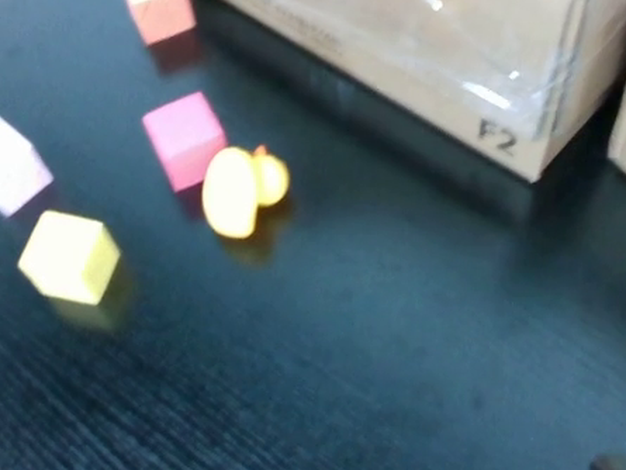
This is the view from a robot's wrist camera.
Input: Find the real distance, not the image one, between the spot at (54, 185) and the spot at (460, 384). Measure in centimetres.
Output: Roughly 28 cm.
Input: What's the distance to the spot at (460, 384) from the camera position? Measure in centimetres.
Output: Roughly 43 cm.
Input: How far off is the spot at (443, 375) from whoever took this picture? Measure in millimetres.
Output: Roughly 434 mm.
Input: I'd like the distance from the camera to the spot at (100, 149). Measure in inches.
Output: Roughly 21 in.
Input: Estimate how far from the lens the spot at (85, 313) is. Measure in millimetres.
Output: Roughly 469 mm.
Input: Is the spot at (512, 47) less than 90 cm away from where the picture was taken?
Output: Yes.
